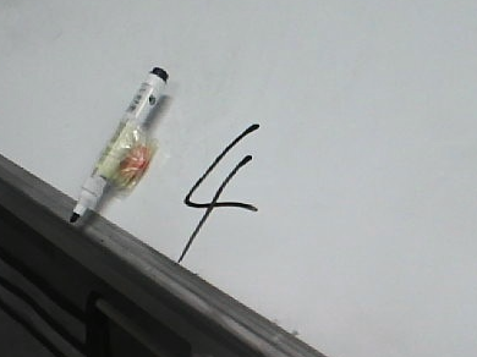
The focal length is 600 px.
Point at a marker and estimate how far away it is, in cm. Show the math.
Location: (146, 99)
Opposite edges: (74, 222), (163, 70)
Span in pixels = √((163 - 74)² + (222 - 70)²) = 176 px
True span ≈ 12.8 cm
Distance = focal length · true span / span in pixels = 600 · 12.8 / 176 = 43.6 cm
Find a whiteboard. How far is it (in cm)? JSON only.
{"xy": [404, 89], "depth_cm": 34.9}
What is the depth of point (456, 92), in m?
0.331
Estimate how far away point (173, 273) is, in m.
0.381
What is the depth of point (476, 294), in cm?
28.5
